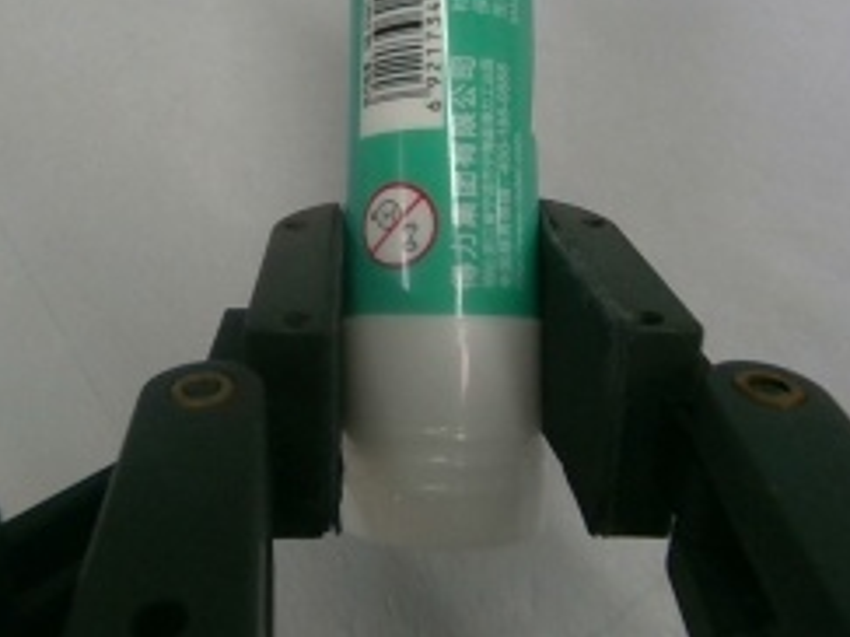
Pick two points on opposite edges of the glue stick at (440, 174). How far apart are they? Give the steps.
True span ≈ 1.9 cm
Edge pixels: (351, 174), (533, 174)
Span in pixels = 533 − 351 = 182 px
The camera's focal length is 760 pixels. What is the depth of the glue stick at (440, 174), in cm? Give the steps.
Distance from the camera = focal length × true span ÷ span in pixels = 760 × 1.9 ÷ 182 = 7.9 cm
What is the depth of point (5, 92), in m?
0.173
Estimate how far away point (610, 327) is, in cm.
6.9
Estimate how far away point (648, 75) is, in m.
0.154
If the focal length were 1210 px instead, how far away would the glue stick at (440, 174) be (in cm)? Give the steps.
Distance from the camera = focal length × true span ÷ span in pixels = 1210 × 1.9 ÷ 182 = 12.6 cm
